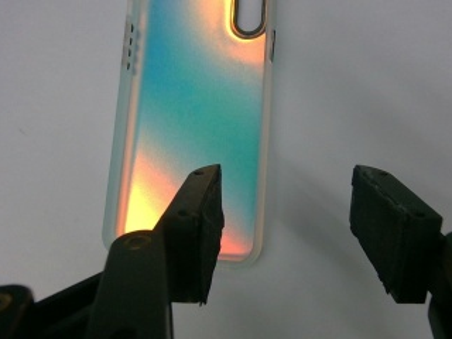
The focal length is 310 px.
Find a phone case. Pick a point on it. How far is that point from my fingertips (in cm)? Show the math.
Where the fingertips would meet: at (286, 186), depth: about 11.2 cm
Phone case: at (192, 116), depth: about 15.0 cm
Ahead = object depth - fingertip depth = 15.0 - 11.2 = 3.8 cm
Right of the fingertips: about -4.3 cm
Down from the fingertips: about -3.2 cm
Total distance = sqrt(ahead^2 + right^2 + down^2) = sqrt(3.8^2 + (-4.3)^2 + (-3.2)^2) = 6.6 cm
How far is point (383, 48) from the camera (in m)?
0.14
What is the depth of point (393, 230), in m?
0.07
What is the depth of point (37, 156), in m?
0.16
